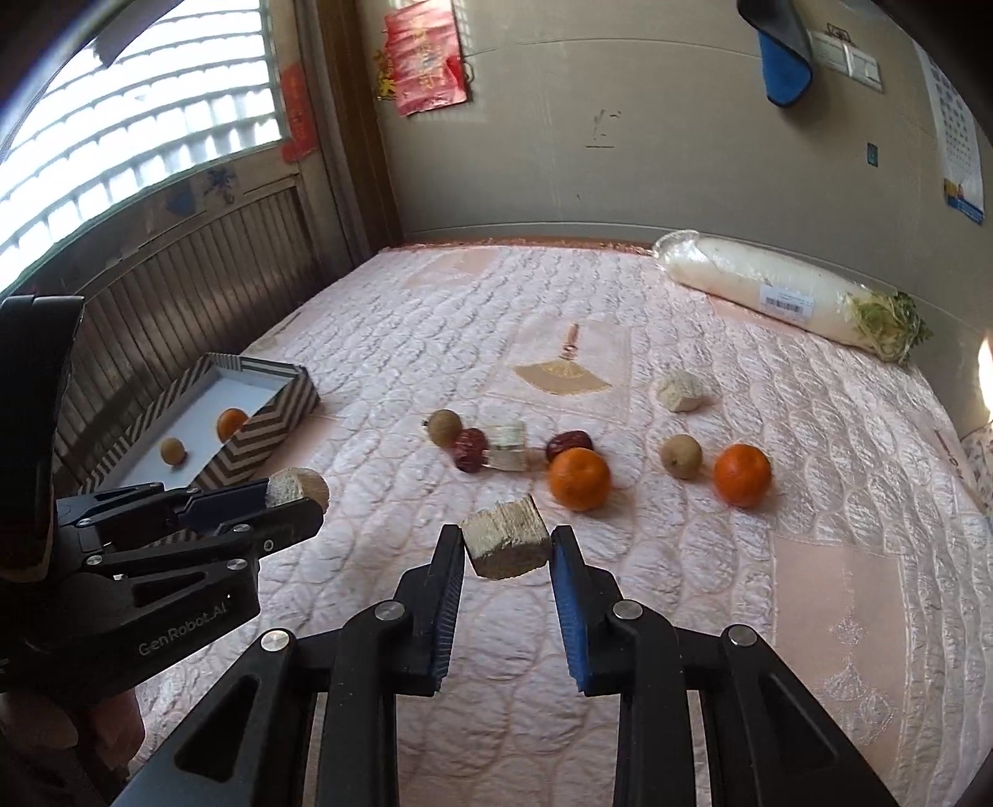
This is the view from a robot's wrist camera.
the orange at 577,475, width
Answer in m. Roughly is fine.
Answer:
about 0.03 m
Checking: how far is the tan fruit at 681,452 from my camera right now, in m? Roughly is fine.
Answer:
about 0.19 m
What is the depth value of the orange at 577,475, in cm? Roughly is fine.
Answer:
about 18 cm
